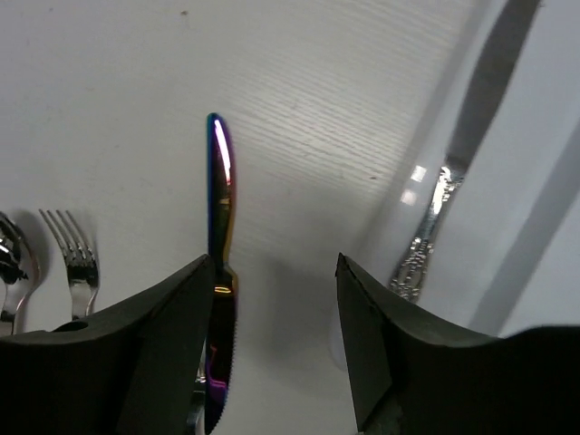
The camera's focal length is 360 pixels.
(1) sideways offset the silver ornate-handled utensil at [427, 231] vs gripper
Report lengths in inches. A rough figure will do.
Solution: Roughly 3 inches right for the silver ornate-handled utensil at [427, 231].
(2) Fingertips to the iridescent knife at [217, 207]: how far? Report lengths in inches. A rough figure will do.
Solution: 4 inches away.
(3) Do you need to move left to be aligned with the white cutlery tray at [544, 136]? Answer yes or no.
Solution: No.
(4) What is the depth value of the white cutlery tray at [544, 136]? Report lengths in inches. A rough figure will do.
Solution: Estimated at 8 inches.
